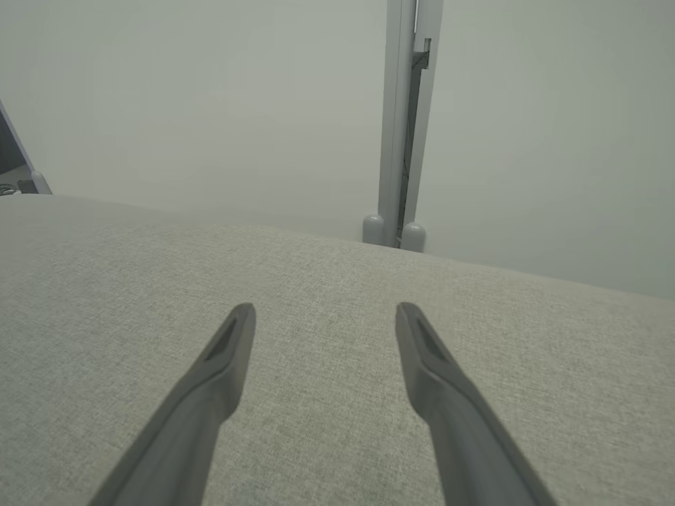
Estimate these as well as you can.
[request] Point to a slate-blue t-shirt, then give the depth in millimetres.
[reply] not in view
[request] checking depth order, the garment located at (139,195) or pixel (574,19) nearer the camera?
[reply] no garment visible
[request] closer one? the grey post located at (398,139) / pixel (209,164)
[reply] the grey post located at (398,139)
[request] Farther one, pixel (622,388) or pixel (31,433)?
[reply] pixel (622,388)
